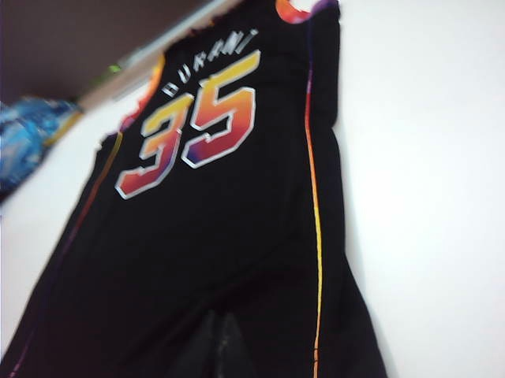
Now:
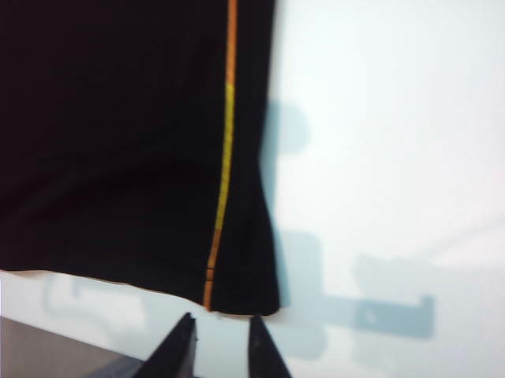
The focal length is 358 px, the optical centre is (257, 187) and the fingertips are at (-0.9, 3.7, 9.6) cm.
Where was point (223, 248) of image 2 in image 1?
[323, 328]
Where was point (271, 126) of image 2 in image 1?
[351, 229]
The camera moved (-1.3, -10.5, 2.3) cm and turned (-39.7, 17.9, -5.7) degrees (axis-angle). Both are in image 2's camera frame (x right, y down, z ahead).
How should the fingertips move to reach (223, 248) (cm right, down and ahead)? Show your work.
Same point in image 1: (323, 328)
Lens distortion: small
Without the rotation = (323, 328) rotated by (39.7, -17.9, 5.7) degrees = (204, 67)
Disparity in y = 67 − 248 = -181 px
Pixels from centre = 67 − 187 = -120 px
Depth = (focal length × move down − pixels from centre × move ahead) / disparity = (358 × (-10.5) − (-120) × 2.3) / (-181) = (-3759 − (-276)) / (-181) = -3483 / (-181) = 19.2 cm
Right of the camera = (x − centre x) × depth / focal length = (223 − 257) × 19.2 / 358 = -1.8 cm
Down from the camera = (y − centre y) × depth / focal length = (248 − 187) × 19.2 / 358 = 3.3 cm
From the fingertips = (right, down, depth) − fingertips = (-1.8, 3.3, 19.2) − (-0.9, 3.7, 9.6) = (-0.9, -0.4, 9.6) cm
Between the fingers? no
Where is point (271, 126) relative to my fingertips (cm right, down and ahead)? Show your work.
Same point in image 1: (351, 229)
Lens distortion: small
Without the rotation = (351, 229) rotated by (39.7, -17.9, 5.7) degrees = (247, -39)
Disparity in y = -39 − 126 = -165 px
Pixels from centre = -39 − 187 = -226 px
Depth = (focal length × move down − pixels from centre × move ahead) / disparity = (358 × (-10.5) − (-226) × 2.3) / (-165) = (-3759 − (-519.8)) / (-165) = -3239.2 / (-165) = 19.6 cm
Right of the camera = (x − centre x) × depth / focal length = (271 − 257) × 19.6 / 358 = 0.8 cm
Down from the camera = (y − centre y) × depth / focal length = (126 − 187) × 19.6 / 358 = -3.3 cm
From the fingertips = (right, down, depth) − fingertips = (0.8, -3.3, 19.6) − (-0.9, 3.7, 9.6) = (1.7, -7.0, 10.0) cm
Between the fingers? no
